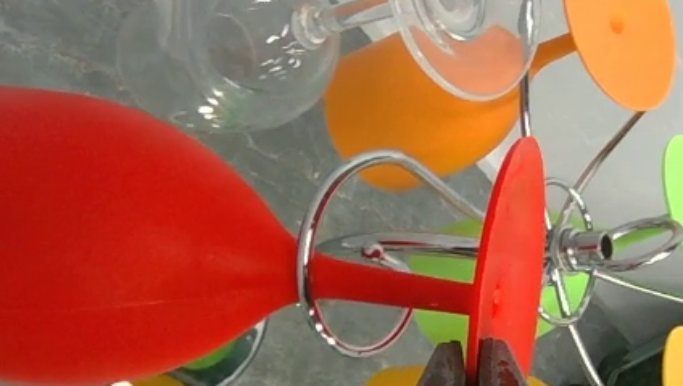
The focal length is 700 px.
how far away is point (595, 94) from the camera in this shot 643 mm
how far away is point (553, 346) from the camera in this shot 779 mm
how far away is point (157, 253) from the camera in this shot 151 mm
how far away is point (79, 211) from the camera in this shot 153 mm
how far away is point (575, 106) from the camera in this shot 667 mm
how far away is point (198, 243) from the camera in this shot 153 mm
